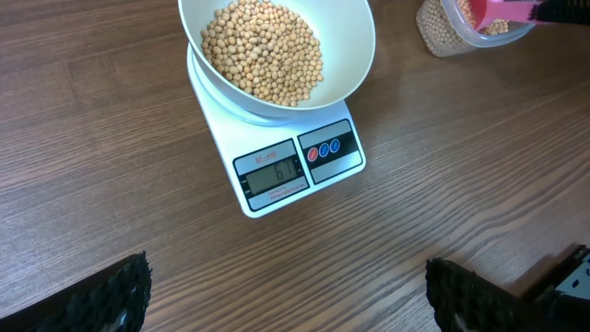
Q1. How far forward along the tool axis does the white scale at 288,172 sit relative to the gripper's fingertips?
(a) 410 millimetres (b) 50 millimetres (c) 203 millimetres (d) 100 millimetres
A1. (c) 203 millimetres

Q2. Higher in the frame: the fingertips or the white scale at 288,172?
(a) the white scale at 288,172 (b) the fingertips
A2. (a) the white scale at 288,172

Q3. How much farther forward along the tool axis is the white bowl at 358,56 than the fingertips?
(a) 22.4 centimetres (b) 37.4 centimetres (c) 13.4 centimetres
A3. (a) 22.4 centimetres

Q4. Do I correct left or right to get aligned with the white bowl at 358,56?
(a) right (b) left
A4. (a) right

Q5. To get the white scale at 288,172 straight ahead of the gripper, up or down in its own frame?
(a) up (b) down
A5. (b) down

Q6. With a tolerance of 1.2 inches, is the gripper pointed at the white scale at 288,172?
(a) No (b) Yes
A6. (a) No

